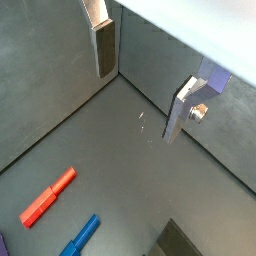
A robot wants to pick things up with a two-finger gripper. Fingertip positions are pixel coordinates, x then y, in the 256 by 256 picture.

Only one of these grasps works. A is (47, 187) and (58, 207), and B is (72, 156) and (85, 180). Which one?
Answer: A

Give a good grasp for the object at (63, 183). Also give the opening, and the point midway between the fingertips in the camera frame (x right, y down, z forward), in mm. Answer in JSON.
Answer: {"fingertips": [[39, 189], [61, 210]], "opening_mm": 57, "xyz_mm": [-135, 95, 281]}

